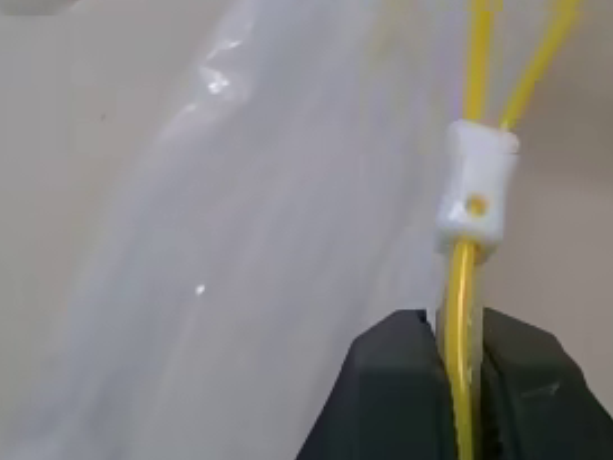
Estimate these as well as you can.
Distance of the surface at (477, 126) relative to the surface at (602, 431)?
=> 4.1 cm
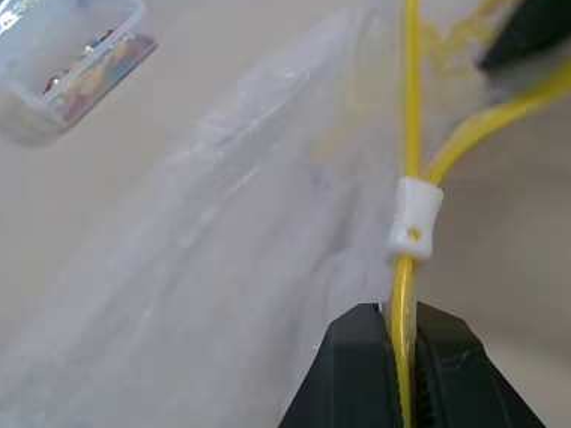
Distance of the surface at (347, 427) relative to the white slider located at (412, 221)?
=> 3.8 cm
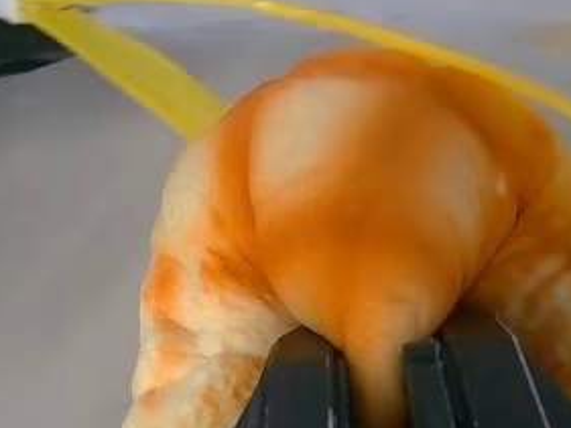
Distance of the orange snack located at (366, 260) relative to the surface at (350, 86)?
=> 2.2 cm
